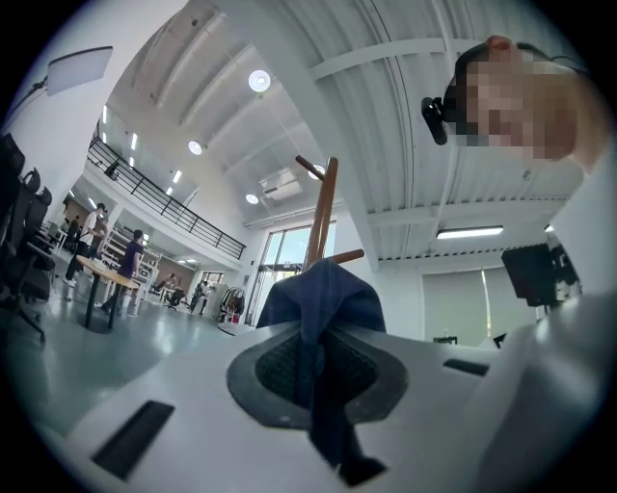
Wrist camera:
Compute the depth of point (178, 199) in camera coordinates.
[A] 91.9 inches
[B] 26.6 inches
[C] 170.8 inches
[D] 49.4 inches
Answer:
[C]
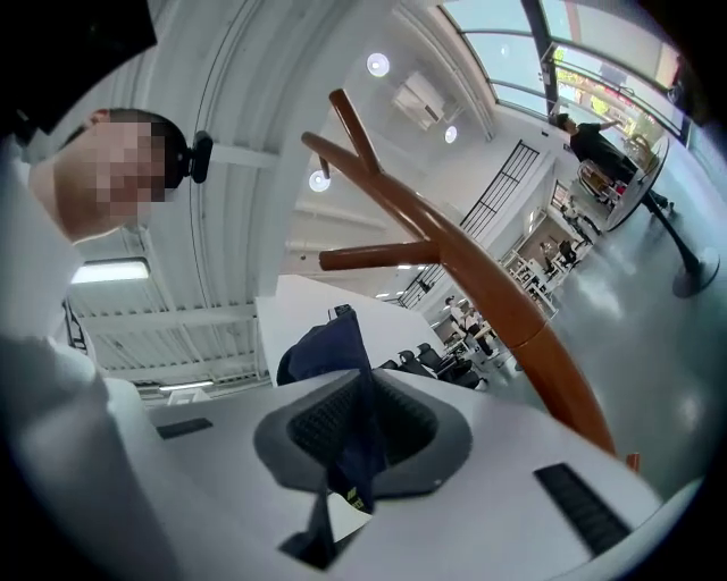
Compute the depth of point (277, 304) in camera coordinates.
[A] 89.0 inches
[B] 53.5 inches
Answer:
[A]
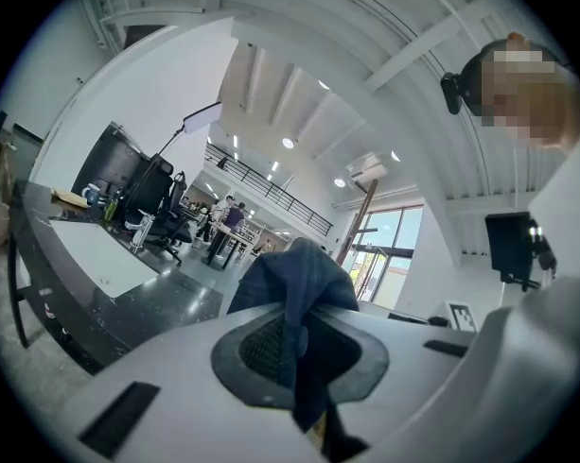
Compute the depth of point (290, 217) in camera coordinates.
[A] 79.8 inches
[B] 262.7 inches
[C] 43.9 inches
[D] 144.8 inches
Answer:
[B]
